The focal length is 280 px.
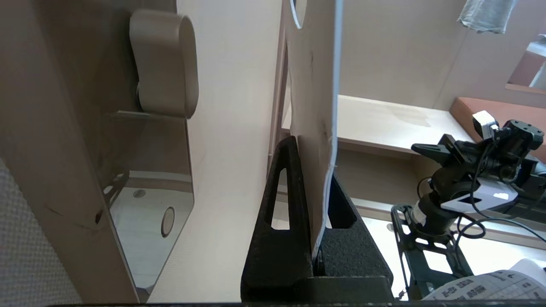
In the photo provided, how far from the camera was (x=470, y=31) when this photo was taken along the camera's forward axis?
4.190 ft

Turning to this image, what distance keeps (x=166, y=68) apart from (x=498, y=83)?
1798 mm

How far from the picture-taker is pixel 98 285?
102 mm

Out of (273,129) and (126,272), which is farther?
(273,129)

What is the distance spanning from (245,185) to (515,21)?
1469mm

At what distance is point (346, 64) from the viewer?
1.44 meters

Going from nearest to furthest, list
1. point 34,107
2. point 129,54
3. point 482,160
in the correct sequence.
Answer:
1. point 34,107
2. point 129,54
3. point 482,160

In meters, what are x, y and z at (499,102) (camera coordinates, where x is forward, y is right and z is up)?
(1.456, 1.198, 0.287)

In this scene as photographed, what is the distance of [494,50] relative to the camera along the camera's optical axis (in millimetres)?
1313

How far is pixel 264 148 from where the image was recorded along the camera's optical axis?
960 millimetres

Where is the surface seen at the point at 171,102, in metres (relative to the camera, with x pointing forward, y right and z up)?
(0.092, -0.034, 0.018)

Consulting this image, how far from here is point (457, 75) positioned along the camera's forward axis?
55.13 inches

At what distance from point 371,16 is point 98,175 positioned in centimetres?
148.3

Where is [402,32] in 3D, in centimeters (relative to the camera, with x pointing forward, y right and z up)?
(132.1, 61.5, 59.8)

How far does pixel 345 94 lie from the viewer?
5.035 feet

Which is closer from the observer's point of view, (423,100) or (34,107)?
(34,107)

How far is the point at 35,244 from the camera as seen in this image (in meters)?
0.08

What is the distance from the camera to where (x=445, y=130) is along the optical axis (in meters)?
1.32

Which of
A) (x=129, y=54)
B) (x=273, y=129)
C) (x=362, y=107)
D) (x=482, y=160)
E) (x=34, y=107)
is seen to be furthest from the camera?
(x=362, y=107)

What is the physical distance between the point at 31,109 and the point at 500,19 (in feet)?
4.54

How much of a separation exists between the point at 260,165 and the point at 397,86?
102.0 centimetres

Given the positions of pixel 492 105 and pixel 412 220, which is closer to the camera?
pixel 412 220

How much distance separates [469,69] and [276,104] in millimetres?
1042
